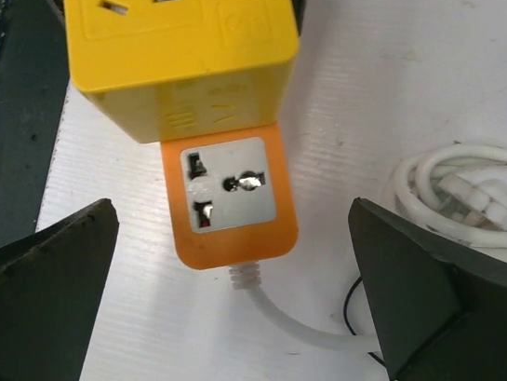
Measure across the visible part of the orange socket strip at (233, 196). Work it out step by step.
True size ≈ 4.8 cm
Edges: (171, 207), (290, 187)
Apparent size = √((290 - 171)² + (207 - 187)²) = 121 px
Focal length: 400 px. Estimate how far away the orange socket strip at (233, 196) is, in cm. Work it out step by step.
Distance from the camera = focal length · true size / apparent size = 400 · 4.8 / 121 = 15.9 cm
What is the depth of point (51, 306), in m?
0.098
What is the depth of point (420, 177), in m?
0.212
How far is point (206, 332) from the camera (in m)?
0.225
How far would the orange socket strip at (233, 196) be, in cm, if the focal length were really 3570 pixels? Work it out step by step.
Distance from the camera = focal length · true size / apparent size = 3570 · 4.8 / 121 = 141.6 cm
